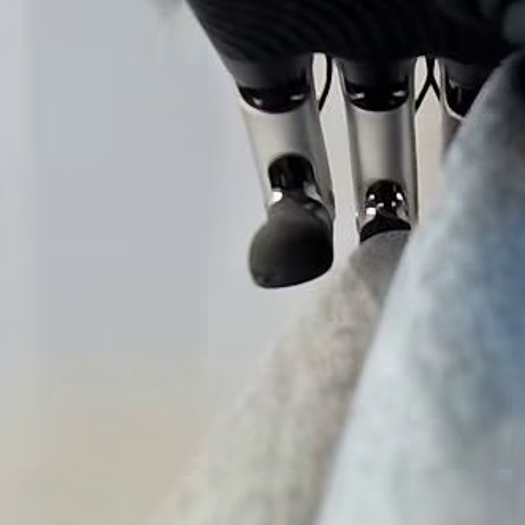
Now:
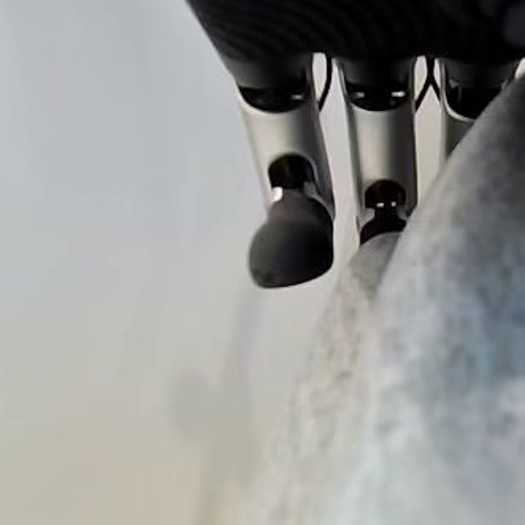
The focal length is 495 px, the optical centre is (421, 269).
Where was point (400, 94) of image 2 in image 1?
on the gripper
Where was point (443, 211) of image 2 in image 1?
moved
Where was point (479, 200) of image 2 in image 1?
moved
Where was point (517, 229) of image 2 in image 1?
moved
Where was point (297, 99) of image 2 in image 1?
on the gripper
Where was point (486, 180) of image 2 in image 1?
moved
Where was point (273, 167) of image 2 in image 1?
on the gripper
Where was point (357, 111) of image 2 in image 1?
on the gripper
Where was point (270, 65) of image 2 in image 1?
on the gripper
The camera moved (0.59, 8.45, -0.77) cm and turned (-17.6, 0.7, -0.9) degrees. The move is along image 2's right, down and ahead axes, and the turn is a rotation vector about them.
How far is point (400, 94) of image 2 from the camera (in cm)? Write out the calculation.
Same point in image 1: it moves with the camera, so can't triangulate
Estimated depth ≈ 12.7 cm
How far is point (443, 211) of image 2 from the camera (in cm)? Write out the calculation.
Same point in image 1: it moved, so can't triangulate
Estimated depth ≈ 6.5 cm
